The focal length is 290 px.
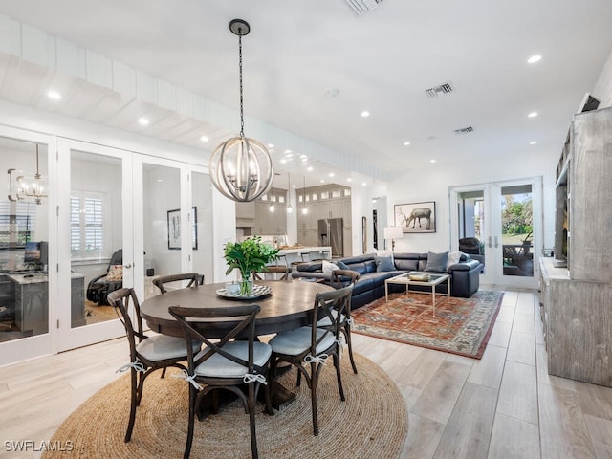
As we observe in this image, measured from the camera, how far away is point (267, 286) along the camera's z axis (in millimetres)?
2707

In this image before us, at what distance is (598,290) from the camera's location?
2.31m

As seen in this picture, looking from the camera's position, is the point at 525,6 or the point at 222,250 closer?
the point at 525,6

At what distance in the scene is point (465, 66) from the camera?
3080 mm

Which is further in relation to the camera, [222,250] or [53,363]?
[222,250]

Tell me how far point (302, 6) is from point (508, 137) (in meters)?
5.01

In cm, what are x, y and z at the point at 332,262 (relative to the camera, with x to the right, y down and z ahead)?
(47, 59, 524)

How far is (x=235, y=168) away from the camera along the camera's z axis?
2818mm

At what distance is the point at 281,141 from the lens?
4.71 metres

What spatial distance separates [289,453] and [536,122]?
5.78 m

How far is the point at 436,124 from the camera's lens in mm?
4734

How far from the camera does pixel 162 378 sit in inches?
101

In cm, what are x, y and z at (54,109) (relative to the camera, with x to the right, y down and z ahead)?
(-271, -129, 313)

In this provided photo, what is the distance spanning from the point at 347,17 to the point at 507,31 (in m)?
1.44

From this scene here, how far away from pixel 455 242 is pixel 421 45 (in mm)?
5766

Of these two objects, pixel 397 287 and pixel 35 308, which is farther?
pixel 397 287

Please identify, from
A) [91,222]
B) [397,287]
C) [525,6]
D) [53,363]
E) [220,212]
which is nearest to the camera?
[525,6]

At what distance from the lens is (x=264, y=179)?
295cm

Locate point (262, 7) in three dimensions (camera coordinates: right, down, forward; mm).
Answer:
(-329, -1681, 2203)

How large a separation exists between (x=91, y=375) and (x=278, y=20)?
11.5ft

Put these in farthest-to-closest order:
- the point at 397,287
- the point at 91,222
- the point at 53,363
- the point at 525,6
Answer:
1. the point at 397,287
2. the point at 91,222
3. the point at 53,363
4. the point at 525,6

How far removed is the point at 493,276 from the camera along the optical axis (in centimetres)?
681

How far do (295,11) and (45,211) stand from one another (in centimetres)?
329
